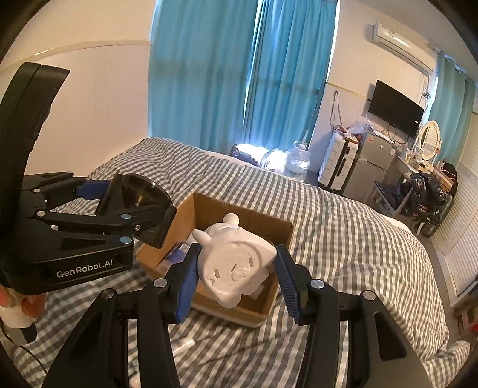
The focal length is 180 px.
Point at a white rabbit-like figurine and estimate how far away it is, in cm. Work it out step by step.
Location: (233, 260)
Endpoints: (200, 280), (255, 234)
Size in the image = sqrt((255 - 200)^2 + (280 - 234)^2) = 72 px
Physical size: about 4.2 cm
Distance = focal length * physical size / size in the image = 180 * 4.2 / 72 = 10.5 cm
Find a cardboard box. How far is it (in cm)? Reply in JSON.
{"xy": [198, 212], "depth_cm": 40.2}
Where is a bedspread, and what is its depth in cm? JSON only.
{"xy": [347, 245], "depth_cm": 36.7}
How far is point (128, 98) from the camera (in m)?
0.670
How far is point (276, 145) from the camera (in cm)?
235.1
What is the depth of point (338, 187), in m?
1.821
